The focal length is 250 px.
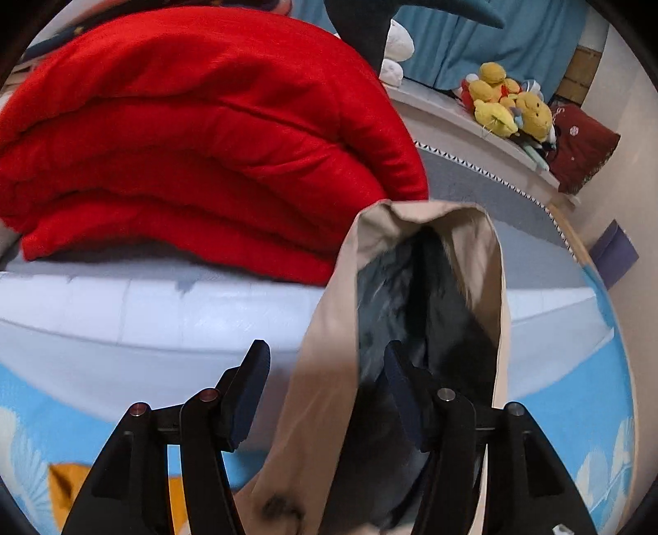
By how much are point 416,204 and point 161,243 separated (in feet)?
0.89

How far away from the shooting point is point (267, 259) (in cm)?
22.7

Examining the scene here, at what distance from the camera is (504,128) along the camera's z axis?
0.51 metres

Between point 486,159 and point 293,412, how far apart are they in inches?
33.12

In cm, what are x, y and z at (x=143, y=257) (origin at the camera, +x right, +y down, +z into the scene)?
(-20.8, -2.4, 23.1)

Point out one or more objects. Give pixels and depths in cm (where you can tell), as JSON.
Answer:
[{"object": "folded red quilt", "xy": [185, 144]}, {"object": "hood", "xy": [329, 309], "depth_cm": 17.1}]

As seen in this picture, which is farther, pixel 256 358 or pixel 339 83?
pixel 339 83

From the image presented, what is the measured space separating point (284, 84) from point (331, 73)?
36 mm

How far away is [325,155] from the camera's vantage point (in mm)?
152

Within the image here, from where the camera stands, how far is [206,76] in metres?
0.10

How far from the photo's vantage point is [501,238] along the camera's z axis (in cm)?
44.4

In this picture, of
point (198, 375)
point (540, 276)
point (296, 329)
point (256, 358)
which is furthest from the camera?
point (540, 276)

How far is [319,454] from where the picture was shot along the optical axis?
0.428ft

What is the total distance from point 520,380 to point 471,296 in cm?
21.2

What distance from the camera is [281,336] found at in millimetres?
225

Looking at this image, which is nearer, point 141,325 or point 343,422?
point 343,422

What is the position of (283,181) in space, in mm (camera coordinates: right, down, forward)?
(-29, -65, 158)

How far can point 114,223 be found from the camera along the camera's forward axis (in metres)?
0.17
